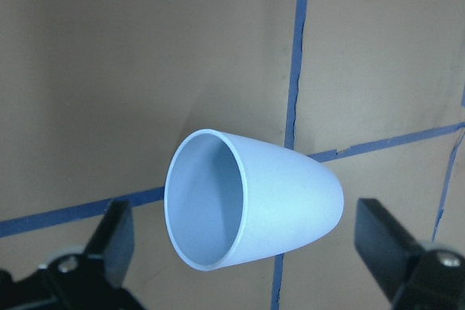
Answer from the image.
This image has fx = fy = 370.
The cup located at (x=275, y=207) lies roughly 2.8 centimeters from the fingertips.
